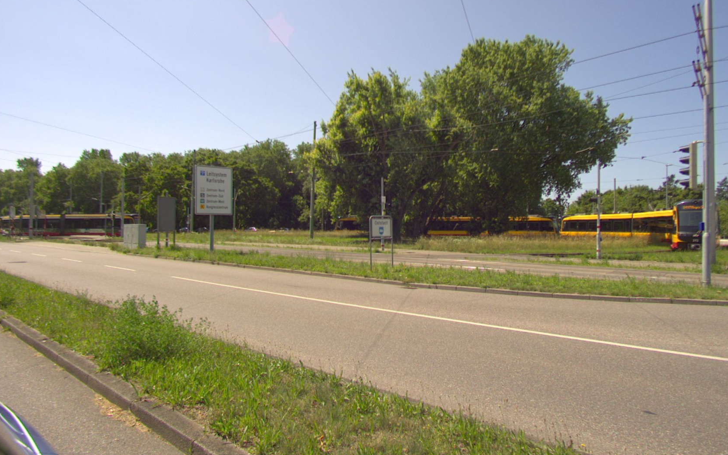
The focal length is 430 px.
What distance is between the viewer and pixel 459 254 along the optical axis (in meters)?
25.6

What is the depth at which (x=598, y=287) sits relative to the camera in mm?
10208

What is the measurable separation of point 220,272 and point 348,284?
5.83m

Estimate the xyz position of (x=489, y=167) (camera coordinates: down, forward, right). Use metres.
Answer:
(-5.04, 37.32, 10.84)

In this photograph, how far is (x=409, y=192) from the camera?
38217 mm

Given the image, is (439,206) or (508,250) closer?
(508,250)

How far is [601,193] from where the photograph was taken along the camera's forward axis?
20642 mm

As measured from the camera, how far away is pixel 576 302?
9356mm

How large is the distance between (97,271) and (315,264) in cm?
801

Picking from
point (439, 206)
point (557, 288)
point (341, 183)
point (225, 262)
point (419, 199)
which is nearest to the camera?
point (557, 288)

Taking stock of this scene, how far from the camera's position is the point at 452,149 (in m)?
36.2

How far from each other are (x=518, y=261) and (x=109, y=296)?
16248 mm

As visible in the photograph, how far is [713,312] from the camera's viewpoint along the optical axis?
7.99 metres

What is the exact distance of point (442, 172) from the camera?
37.2 metres

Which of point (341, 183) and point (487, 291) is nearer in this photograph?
point (487, 291)

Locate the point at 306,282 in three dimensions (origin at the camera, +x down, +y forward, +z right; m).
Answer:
(1.60, 12.91, -1.68)

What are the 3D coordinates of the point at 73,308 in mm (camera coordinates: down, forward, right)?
(1371, 7713, -5083)

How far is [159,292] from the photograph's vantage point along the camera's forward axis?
1054cm

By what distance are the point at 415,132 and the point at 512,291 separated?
80.8ft

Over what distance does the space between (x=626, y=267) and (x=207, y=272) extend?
1612 centimetres

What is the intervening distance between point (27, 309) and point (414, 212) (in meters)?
39.5

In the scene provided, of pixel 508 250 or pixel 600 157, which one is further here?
pixel 600 157

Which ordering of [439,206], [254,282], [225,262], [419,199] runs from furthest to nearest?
[439,206], [419,199], [225,262], [254,282]
